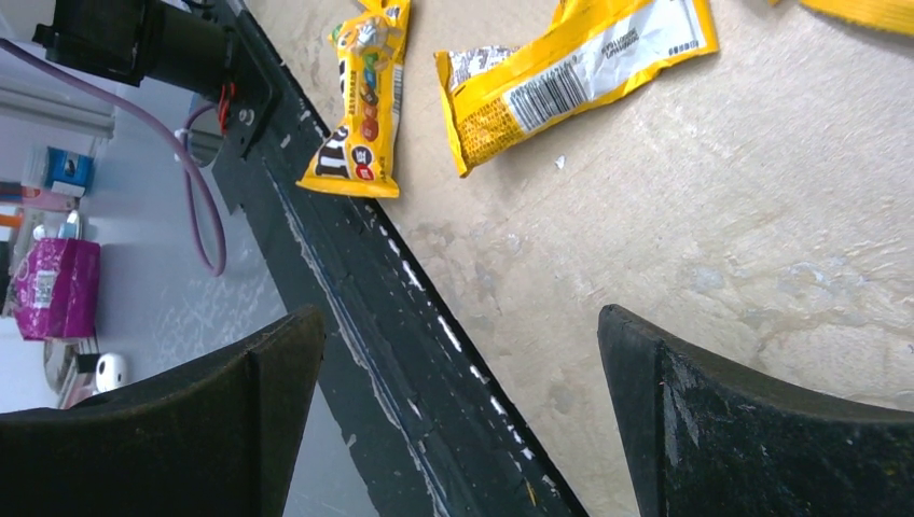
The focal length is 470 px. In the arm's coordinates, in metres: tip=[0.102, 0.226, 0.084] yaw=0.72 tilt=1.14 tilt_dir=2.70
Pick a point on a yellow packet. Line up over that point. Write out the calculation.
Yellow packet: pixel (350, 166)
Spot straight below the gripper: (576, 312)
Error right in the image: about -0.122 m
Error up in the image: about 0.083 m
Image right, in the arm's axes = (cos(yaw), sin(yaw)) = (cos(0.72), sin(0.72)) = (0.752, 0.659)
Image up, in the arm's axes = (-sin(yaw), cos(yaw)) = (-0.659, 0.752)
Move = error right * image right + error up * image up = -0.122 * (0.752, 0.659) + 0.083 * (-0.659, 0.752) = (-0.146, -0.018) m
Target = tip + move = (0.102, 0.226) + (-0.146, -0.018) = (-0.044, 0.208) m
Length of the move = sqrt((-0.146)^2 + (-0.018)^2) = 0.147 m
Lined up before the move (within 0.02 m)? 0.147 >= 0.02, so no
